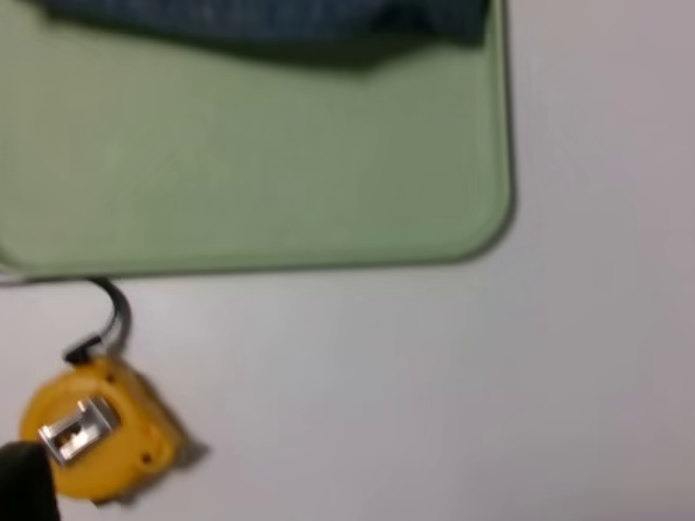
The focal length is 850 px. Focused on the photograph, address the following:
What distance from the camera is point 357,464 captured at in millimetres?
403

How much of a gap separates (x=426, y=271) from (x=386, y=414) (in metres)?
0.07

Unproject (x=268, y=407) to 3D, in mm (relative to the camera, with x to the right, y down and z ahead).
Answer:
(-38, 71, 411)

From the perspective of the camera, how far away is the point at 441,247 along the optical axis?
1.347 ft

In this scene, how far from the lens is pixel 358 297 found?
0.42m

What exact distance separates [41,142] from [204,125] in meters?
0.08

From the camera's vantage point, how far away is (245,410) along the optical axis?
1.348 feet

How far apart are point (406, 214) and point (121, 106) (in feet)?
0.50

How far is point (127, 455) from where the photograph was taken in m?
0.39

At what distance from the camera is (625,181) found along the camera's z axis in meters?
0.42

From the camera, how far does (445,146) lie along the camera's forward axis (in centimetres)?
42.1

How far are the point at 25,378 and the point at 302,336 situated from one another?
0.445 feet

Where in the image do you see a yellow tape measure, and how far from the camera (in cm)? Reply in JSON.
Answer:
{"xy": [97, 433], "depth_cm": 39.2}

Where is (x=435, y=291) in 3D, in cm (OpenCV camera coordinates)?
(4.3, 1.5, 41.4)

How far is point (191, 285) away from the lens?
0.42m

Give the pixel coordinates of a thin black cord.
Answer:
(120, 298)
